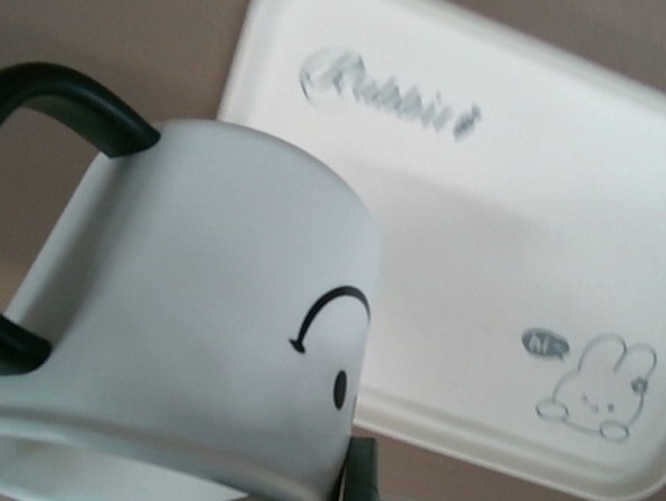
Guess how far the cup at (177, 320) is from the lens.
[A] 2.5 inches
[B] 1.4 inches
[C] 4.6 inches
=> C
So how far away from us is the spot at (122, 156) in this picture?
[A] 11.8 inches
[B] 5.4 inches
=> B
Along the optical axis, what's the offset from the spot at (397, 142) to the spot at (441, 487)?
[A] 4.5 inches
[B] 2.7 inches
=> B
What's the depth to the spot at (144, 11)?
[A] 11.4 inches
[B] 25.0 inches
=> A
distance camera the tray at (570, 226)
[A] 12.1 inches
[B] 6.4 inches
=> A
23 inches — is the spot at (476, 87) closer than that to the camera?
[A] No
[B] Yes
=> B
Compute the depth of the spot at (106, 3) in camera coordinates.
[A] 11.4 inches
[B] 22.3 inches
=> A
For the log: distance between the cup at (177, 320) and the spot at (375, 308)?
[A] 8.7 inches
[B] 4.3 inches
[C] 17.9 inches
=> A
